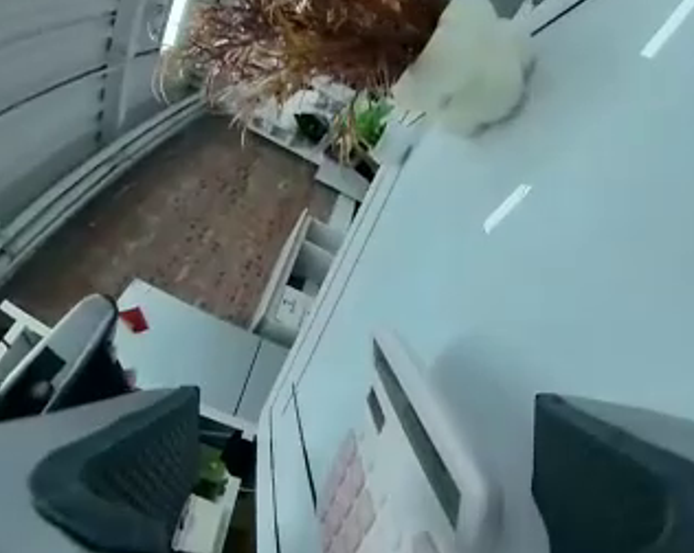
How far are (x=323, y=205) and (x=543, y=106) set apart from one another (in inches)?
153.61

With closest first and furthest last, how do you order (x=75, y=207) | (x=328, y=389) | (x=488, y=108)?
(x=488, y=108) → (x=328, y=389) → (x=75, y=207)

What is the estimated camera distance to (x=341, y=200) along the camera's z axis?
13.850 feet

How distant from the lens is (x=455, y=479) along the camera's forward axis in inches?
3.34

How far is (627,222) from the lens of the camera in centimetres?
10.1

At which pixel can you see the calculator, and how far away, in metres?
(387, 536), 0.116 metres

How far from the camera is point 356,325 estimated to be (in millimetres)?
321

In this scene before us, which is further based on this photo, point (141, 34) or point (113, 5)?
point (141, 34)

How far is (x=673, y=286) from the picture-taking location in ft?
0.256

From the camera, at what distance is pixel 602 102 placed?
0.128 metres

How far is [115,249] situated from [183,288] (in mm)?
657

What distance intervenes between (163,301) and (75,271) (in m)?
1.079

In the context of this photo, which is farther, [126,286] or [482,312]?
[126,286]

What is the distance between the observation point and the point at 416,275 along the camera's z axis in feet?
0.830

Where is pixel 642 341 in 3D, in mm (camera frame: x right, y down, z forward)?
(92, 23, 82)

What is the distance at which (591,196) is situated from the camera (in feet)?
0.398

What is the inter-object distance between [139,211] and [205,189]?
0.738 metres

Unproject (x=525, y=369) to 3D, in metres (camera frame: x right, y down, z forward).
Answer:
(0.072, 0.039, 0.123)
